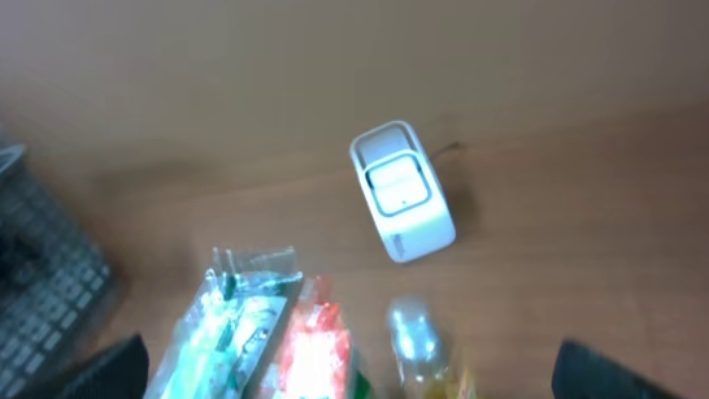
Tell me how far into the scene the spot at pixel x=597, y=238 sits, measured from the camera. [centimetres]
approx. 44.8 centimetres
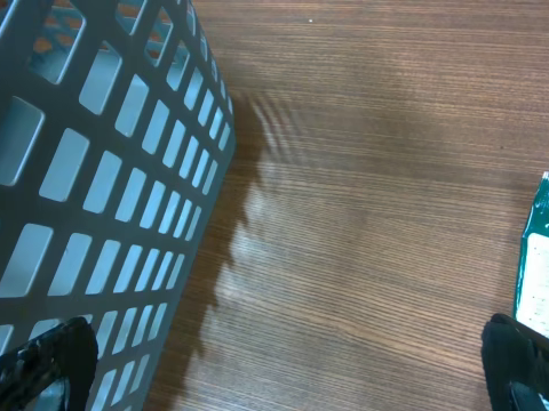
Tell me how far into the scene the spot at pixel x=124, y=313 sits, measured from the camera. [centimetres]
approx. 21.7 centimetres
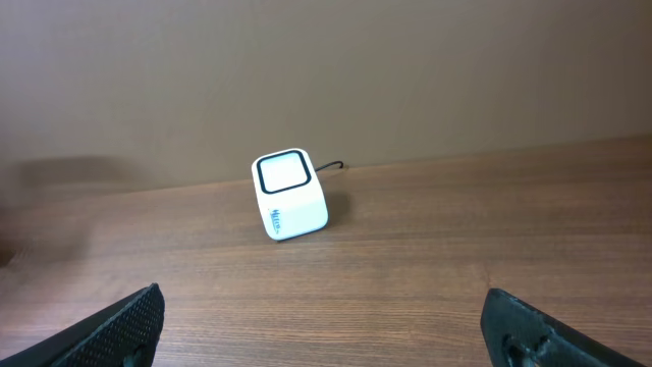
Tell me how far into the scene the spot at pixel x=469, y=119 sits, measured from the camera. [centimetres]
approx. 55.4 centimetres
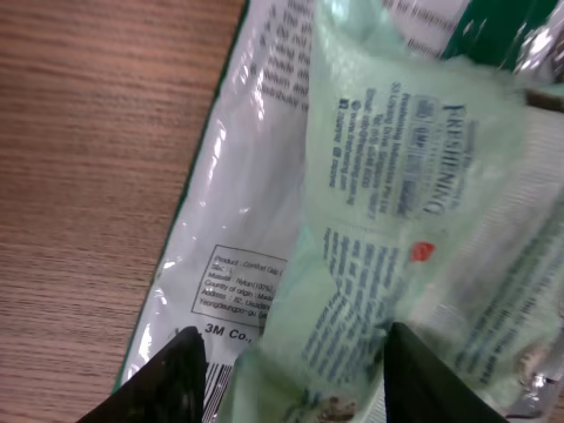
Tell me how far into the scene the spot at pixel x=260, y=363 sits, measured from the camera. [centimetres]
approx. 9.9 centimetres
